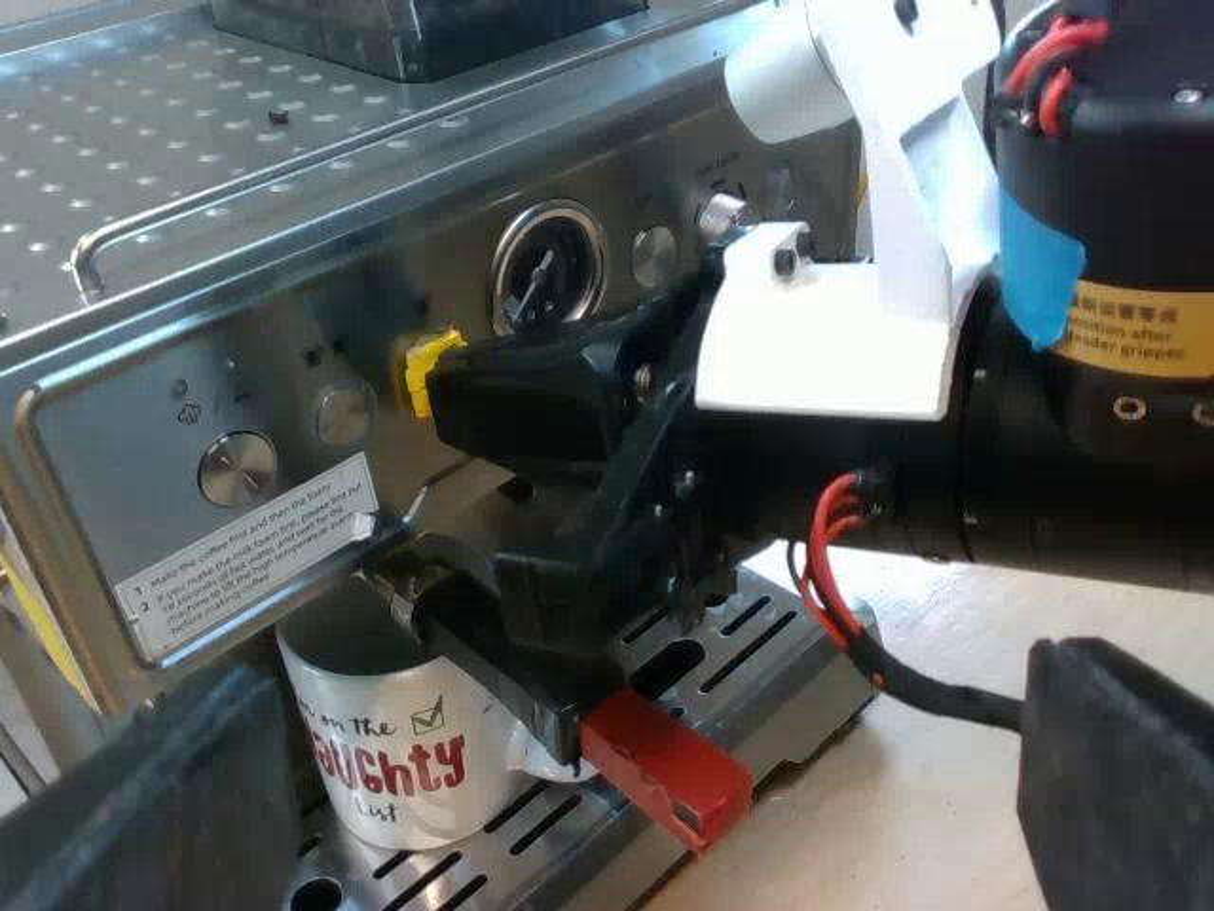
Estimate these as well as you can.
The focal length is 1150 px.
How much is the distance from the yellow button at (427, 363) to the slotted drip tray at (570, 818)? ~22.7 cm
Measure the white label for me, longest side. ~6.9 cm
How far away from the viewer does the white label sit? ~28.9 cm
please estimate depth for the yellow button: ~30.3 cm
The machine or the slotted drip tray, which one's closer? the machine
